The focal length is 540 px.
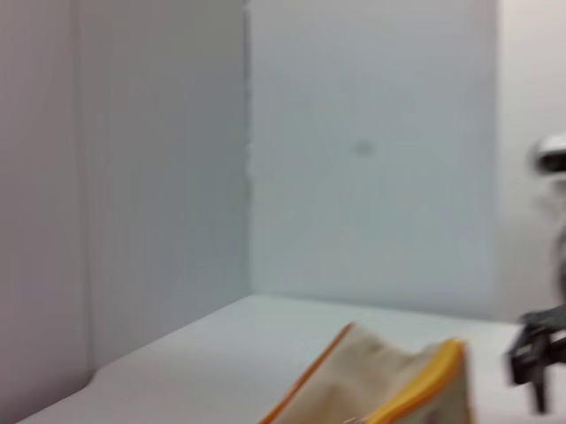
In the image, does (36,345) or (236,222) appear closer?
(36,345)

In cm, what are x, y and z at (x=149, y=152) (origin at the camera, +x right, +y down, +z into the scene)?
(-16.3, -8.0, 69.4)

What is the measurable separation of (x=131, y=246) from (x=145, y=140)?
0.135m

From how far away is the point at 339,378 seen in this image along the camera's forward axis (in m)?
0.285

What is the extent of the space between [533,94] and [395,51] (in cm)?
38.3

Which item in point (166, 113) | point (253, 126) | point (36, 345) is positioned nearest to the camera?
point (36, 345)

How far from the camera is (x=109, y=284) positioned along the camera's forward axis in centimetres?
62.4

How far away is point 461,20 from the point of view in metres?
0.822

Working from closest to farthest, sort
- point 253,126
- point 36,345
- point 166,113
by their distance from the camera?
1. point 36,345
2. point 166,113
3. point 253,126

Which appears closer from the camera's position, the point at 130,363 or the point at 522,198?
the point at 130,363

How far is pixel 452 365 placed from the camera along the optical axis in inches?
11.18

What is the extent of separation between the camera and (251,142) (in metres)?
0.952

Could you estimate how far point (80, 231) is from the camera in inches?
22.89

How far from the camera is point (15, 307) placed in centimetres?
50.8

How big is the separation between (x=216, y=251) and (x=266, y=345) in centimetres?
21.5

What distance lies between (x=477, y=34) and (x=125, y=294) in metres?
0.628

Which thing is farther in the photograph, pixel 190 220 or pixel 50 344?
pixel 190 220

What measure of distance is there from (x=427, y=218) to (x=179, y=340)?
1.386 feet

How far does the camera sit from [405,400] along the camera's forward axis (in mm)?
244

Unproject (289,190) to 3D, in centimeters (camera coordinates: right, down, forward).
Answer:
(2.2, -4.2, 93.1)

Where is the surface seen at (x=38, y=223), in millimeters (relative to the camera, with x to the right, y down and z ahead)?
(-234, 8, 533)

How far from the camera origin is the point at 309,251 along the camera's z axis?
923 millimetres

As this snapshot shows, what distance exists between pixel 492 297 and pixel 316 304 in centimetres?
27.2
